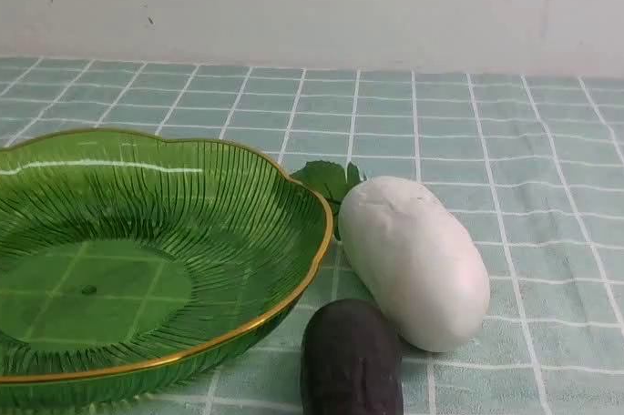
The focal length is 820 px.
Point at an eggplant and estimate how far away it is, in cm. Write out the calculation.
Position in the image: (352, 388)
Edges: (305, 414), (403, 408)
Size in pixels = sqrt((403 - 305)^2 + (414 - 408)^2) = 98 px
Physical size ≈ 3.8 cm
Depth = focal length * physical size / size in pixels = 820 * 3.8 / 98 = 31.8 cm
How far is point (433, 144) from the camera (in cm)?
61.5
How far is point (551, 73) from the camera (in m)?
0.745
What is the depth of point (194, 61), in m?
0.774
